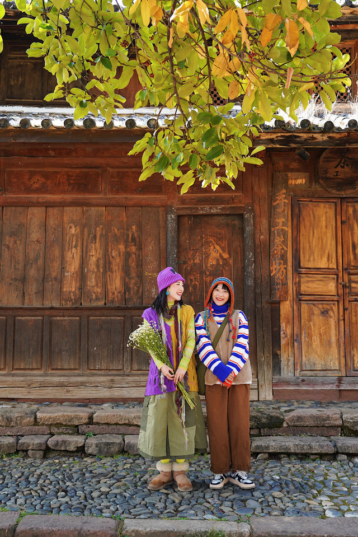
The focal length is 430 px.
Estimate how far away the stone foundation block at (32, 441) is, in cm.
511.7
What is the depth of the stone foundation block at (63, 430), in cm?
533.2
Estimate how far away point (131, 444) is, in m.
5.02
